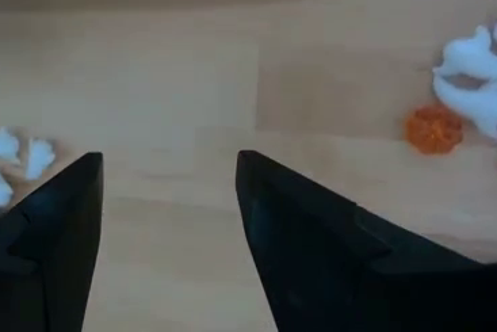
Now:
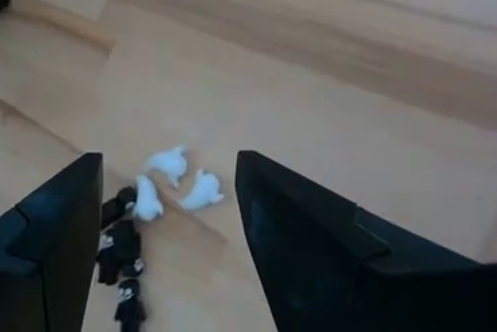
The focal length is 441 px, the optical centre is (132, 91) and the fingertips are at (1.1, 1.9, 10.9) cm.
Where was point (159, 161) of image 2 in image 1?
out of view
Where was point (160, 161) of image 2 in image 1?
out of view
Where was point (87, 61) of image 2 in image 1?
out of view
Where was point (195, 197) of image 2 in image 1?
[33, 165]
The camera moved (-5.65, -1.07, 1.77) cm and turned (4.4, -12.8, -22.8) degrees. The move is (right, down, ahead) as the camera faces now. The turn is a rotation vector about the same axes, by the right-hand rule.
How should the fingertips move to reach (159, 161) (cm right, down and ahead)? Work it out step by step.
Match in image 1: out of view, so can't triangulate
Depth ~ 28.3 cm
Right of the camera = (x - centre x) * depth / focal length = (159 - 132) * 28.3 / 441 = 1.7 cm
Down from the camera = (y - centre y) * depth / focal length = (161 - 91) * 28.3 / 441 = 4.5 cm
Offset = (right, down, depth) - fingertips = (1.7, 4.5, 28.3) - (1.1, 1.9, 10.9) = (0.6, 2.6, 17.4) cm
If I closed now, would that point be between the fingertips? no
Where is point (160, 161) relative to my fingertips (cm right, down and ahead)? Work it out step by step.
Match in image 1: out of view, so can't triangulate
Depth ~ 28.2 cm
Right of the camera = (x - centre x) * depth / focal length = (160 - 132) * 28.2 / 441 = 1.8 cm
Down from the camera = (y - centre y) * depth / focal length = (161 - 91) * 28.2 / 441 = 4.5 cm
Offset = (right, down, depth) - fingertips = (1.8, 4.5, 28.2) - (1.1, 1.9, 10.9) = (0.7, 2.6, 17.3) cm
If I closed now, would that point be between the fingertips? no
